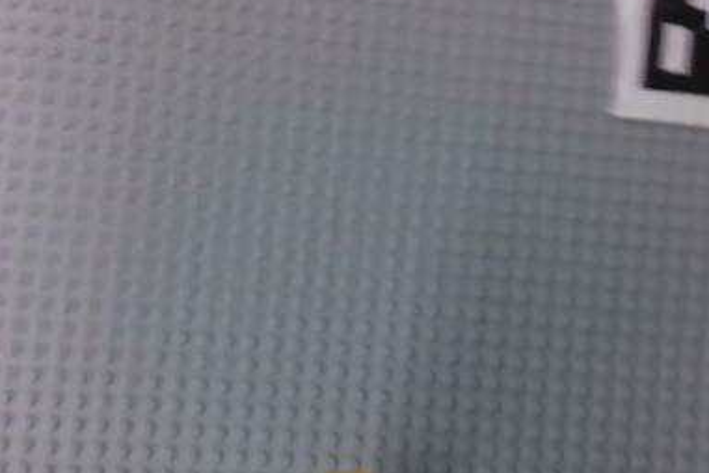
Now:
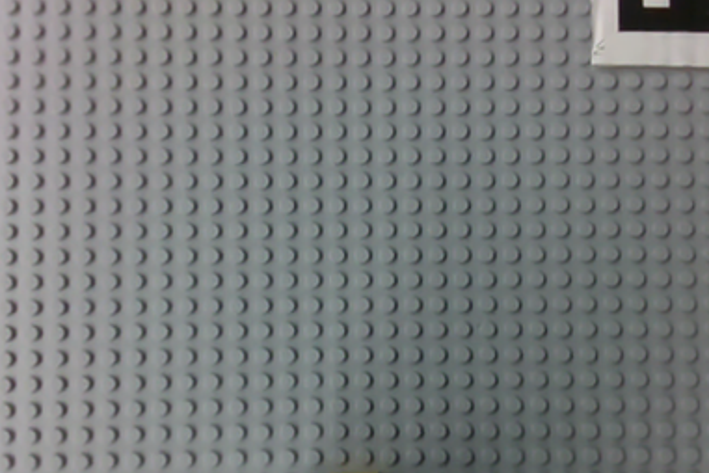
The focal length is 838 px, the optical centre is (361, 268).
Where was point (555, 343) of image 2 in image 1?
[556, 356]
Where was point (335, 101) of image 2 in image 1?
[384, 125]
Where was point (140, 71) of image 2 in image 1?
[213, 81]
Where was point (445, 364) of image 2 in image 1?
[459, 365]
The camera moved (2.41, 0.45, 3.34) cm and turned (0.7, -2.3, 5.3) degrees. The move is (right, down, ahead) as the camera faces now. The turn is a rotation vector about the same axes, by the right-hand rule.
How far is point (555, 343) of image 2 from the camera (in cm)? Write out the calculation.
Same point in image 1: (556, 356)
Lens distortion: small
Without the rotation = (556, 356) rotated by (-0.7, 2.3, -5.3) degrees = (600, 347)
Shift in x = 600 − 555 = 45 px
Pixels from centre = 600 − 361 = 239 px
Depth = (focal length × move right − pixels from centre × move ahead) / shift = (838 × 2.41 − 239 × 3.34) / 45 = (2019.58 − 798.26) / 45 = 1221.32 / 45 = 27.1 cm
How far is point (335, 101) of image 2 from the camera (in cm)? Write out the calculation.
Same point in image 1: (384, 125)
Lens distortion: small
Without the rotation = (384, 125) rotated by (-0.7, 2.3, -5.3) degrees = (405, 132)
Shift in x = 405 − 335 = 70 px
Pixels from centre = 405 − 361 = 44 px
Depth = (focal length × move right − pixels from centre × move ahead) / shift = (838 × 2.41 − 44 × 3.34) / 70 = (2019.58 − 146.96) / 70 = 1872.62 / 70 = 26.8 cm
